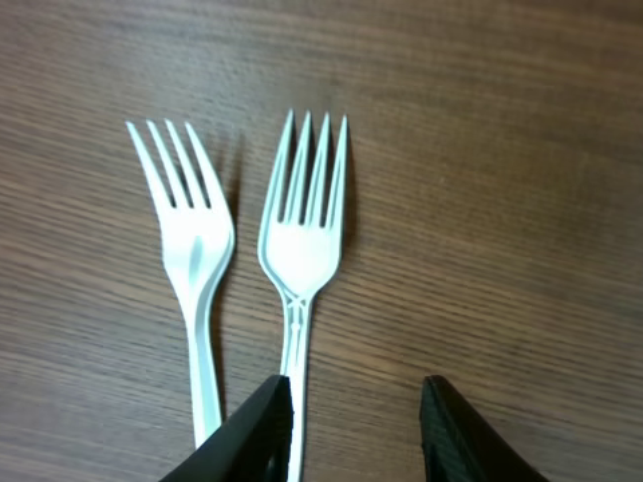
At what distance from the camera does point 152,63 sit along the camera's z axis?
0.512ft

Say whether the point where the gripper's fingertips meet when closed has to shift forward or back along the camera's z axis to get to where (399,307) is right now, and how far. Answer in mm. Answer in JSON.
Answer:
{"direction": "forward", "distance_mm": 62}

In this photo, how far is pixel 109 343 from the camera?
0.178 m

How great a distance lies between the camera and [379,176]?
0.491 feet

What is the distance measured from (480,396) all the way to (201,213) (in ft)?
0.402

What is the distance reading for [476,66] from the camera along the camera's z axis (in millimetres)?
138

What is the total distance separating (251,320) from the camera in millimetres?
167

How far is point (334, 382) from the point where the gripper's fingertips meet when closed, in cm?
7.4

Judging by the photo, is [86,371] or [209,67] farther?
[86,371]

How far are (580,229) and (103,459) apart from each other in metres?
0.208

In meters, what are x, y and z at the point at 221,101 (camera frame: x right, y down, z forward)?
(-0.034, -0.048, 0.154)

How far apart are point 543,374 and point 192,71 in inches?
6.51

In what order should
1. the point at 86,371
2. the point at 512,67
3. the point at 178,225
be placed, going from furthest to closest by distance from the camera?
the point at 86,371
the point at 178,225
the point at 512,67

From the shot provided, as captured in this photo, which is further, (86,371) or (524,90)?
(86,371)

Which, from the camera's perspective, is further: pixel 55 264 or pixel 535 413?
pixel 55 264

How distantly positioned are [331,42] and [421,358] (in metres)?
0.116

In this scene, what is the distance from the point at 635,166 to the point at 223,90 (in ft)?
0.466

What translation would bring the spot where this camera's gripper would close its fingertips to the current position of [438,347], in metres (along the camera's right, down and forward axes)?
(0.035, 0.005, 0.062)

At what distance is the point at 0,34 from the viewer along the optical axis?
16.3 centimetres

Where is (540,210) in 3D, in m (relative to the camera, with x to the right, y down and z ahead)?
(0.075, -0.010, 0.143)

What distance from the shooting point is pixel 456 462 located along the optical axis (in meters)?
0.063

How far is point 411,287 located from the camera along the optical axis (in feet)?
0.507

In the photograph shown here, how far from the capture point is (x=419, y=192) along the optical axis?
148mm

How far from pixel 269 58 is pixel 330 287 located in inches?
3.23

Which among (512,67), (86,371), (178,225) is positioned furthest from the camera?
(86,371)

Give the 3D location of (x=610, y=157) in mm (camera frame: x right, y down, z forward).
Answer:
(96, -28, 136)

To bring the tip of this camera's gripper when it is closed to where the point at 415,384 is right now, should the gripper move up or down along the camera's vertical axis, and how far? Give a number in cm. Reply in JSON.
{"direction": "down", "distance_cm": 2.0}
